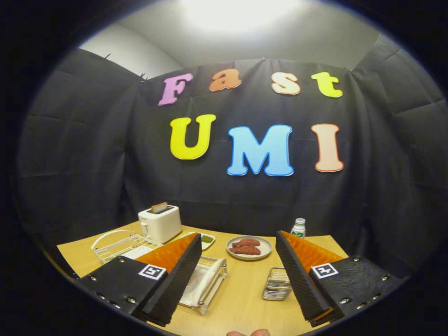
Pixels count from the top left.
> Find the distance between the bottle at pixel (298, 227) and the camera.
roughly 472 mm
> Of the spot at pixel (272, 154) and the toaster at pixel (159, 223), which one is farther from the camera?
the spot at pixel (272, 154)
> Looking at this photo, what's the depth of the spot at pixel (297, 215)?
roughly 709 mm
